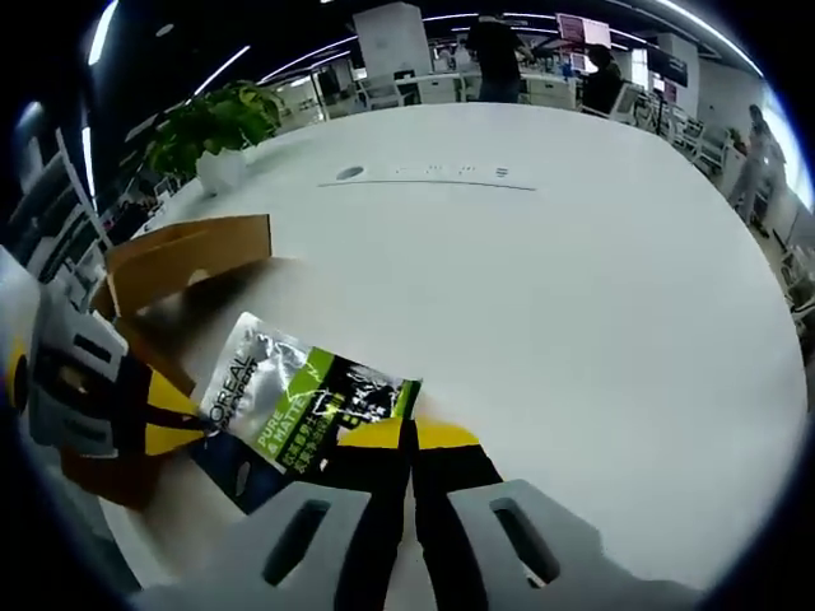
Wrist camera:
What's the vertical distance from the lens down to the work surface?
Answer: 0.134m
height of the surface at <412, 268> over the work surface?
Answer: 0.000m
